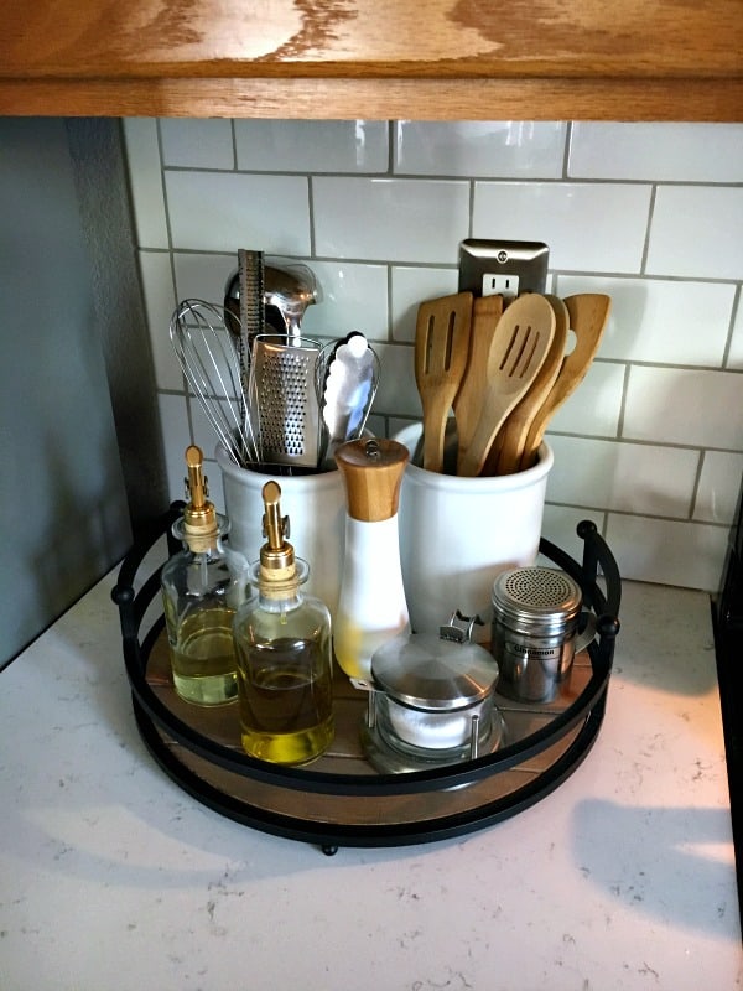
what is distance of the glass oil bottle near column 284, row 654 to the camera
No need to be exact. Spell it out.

Ninety-seven centimetres

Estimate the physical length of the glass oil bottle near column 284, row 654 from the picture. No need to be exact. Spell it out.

Twenty-one centimetres

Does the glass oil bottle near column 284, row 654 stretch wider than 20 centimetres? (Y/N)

N

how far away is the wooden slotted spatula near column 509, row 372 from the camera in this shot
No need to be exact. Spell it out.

One hundred centimetres

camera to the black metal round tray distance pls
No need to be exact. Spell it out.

Ninety-six centimetres

